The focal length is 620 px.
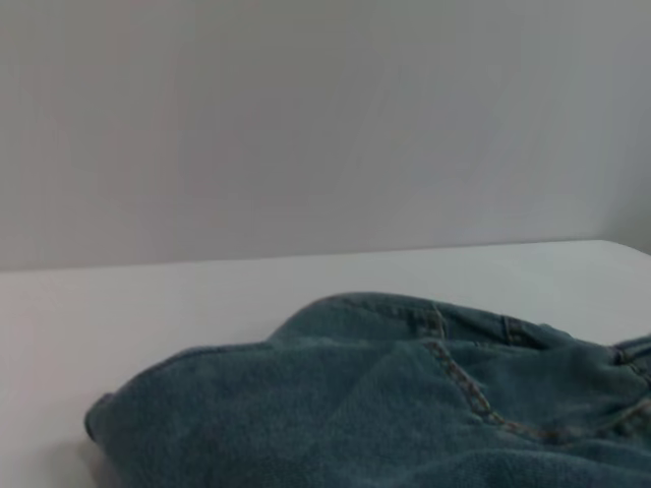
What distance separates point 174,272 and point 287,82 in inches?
5.44

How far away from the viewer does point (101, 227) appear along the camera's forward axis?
14.14 inches

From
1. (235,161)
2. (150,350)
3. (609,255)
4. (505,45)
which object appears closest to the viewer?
(150,350)

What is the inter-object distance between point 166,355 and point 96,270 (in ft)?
0.30

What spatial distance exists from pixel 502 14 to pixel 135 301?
0.34 metres

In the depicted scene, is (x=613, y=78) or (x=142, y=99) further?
(x=613, y=78)

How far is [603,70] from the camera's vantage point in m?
0.58

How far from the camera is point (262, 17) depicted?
0.36 meters

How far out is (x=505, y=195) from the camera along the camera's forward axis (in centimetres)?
57.4

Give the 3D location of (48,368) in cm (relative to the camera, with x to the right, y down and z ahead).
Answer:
(-11.8, 5.3, 27.5)

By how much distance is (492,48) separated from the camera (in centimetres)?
48.2

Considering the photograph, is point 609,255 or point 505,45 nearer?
point 505,45

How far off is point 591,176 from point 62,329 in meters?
0.54

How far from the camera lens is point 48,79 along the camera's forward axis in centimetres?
31.0

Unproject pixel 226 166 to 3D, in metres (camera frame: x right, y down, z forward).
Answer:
(-0.057, -0.051, 0.389)

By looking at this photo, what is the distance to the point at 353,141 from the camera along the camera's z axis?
0.44 metres

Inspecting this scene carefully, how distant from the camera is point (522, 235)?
619mm

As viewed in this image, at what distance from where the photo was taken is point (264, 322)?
1.166ft

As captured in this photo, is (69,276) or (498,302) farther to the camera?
(498,302)

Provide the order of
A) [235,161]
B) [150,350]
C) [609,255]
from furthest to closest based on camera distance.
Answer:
1. [609,255]
2. [235,161]
3. [150,350]

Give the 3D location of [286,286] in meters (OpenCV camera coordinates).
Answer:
(-0.021, 0.026, 0.407)

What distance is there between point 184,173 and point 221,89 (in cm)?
5.4

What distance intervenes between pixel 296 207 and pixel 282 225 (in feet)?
0.05
